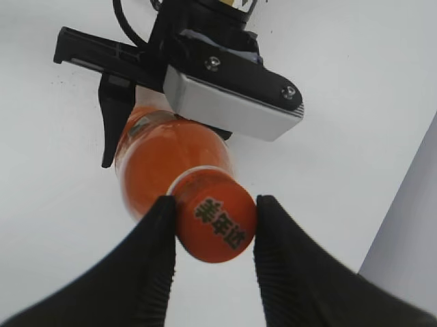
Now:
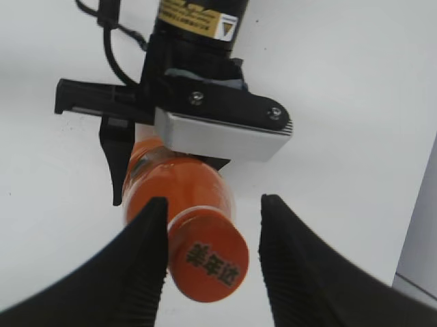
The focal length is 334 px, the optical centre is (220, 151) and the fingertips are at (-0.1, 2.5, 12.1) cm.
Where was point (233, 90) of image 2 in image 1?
[248, 62]
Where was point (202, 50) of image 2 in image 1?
[218, 17]
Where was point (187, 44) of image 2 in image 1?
[203, 9]
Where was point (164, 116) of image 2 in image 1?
[178, 77]
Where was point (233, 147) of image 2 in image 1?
[243, 120]
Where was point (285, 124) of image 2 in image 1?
[297, 105]
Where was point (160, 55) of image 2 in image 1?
[175, 15]
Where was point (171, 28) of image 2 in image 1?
out of view
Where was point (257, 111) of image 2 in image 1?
[272, 87]
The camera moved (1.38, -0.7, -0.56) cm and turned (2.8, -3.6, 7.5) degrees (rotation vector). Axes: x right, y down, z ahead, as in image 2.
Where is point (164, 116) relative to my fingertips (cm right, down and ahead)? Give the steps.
Match in image 1: (178, 77)
Lens distortion: small
Corrected for the turn = (178, 77) rotated by (-2.8, 3.6, -7.5) degrees = (191, 99)
Disparity in x = 191 - 164 = 27 px
Pixels from centre = 191 - 220 = -29 px
Depth = (focal length * move right - pixels from centre * move ahead) / disparity = (334 * 1.38 - (-29) * (-0.56)) / 27 = (460.92 - 16.24) / 27 = 444.68 / 27 = 16.5 cm
Right of the camera = (x - centre x) * depth / focal length = (164 - 220) * 16.5 / 334 = -2.8 cm
Down from the camera = (y - centre y) * depth / focal length = (116 - 151) * 16.5 / 334 = -1.7 cm
Offset = (right, down, depth) - fingertips = (-2.8, -1.7, 16.5) - (-0.1, 2.5, 12.1) = (-2.7, -4.2, 4.4) cm
Is that point where the fingertips would close? no
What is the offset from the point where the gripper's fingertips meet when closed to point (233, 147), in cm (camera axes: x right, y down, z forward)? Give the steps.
Match in image 1: (243, 120)
Lens distortion: small
Corrected for the turn = (243, 120) rotated by (-2.8, 3.6, -7.5) degrees = (261, 132)
Disparity in x = 261 - 233 = 28 px
Pixels from centre = 261 - 220 = 41 px
Depth = (focal length * move right - pixels from centre * move ahead) / disparity = (334 * 1.38 - 41 * (-0.56)) / 28 = (460.92 - (-22.96)) / 28 = 483.88 / 28 = 17.3 cm
Right of the camera = (x - centre x) * depth / focal length = (233 - 220) * 17.3 / 334 = 0.7 cm
Down from the camera = (y - centre y) * depth / focal length = (147 - 151) * 17.3 / 334 = -0.2 cm
Offset = (right, down, depth) - fingertips = (0.7, -0.2, 17.3) - (-0.1, 2.5, 12.1) = (0.8, -2.7, 5.2) cm
Is that point where the fingertips would close? no
